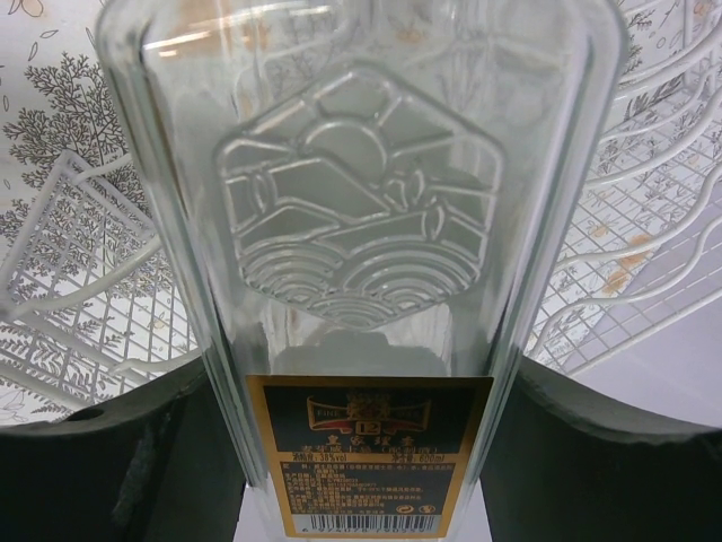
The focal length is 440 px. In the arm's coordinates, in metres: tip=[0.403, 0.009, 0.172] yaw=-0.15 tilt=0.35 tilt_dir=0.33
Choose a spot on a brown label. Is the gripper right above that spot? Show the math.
Brown label: at (367, 454)
Going straight down, the gripper lands at: (360, 333)
Offset right in the image ≈ -0.015 m
Offset up in the image ≈ 0.026 m (as if seen from straight overhead; perspective puts the point's pixel below the landing spot)
Image right, in the arm's axes = (cos(yaw), sin(yaw)) = (cos(-0.15), sin(-0.15)) = (0.989, -0.149)
Image up, in the arm's axes = (-sin(yaw), cos(yaw)) = (0.149, 0.989)
Move = offset right × image right + offset up × image up = -0.015 × (0.989, -0.149) + 0.026 × (0.149, 0.989) = (-0.011, 0.028) m
Target = tip + move = (0.403, 0.009) + (-0.011, 0.028) = (0.392, 0.037) m
Distance to move = √((-0.011)² + 0.028²) = 0.030 m
Lined up (within 0.02 m)? 0.030 ≥ 0.02, so no
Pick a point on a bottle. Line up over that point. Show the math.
Bottle: at (362, 168)
Going straight down, the gripper lands at: (360, 333)
Offset right in the image ≈ -0.012 m
Offset up in the image ≈ 0.083 m
Image right, in the arm's axes = (cos(yaw), sin(yaw)) = (cos(-0.15), sin(-0.15)) = (0.989, -0.149)
Image up, in the arm's axes = (-sin(yaw), cos(yaw)) = (0.149, 0.989)
Move = offset right × image right + offset up × image up = -0.012 × (0.989, -0.149) + 0.083 × (0.149, 0.989) = (0.000, 0.084) m
Target = tip + move = (0.403, 0.009) + (0.000, 0.084) = (0.403, 0.093) m
Distance to move = √(0.000² + 0.084²) = 0.084 m
Lined up already (within 0.02 m)? 0.084 ≥ 0.02, so no
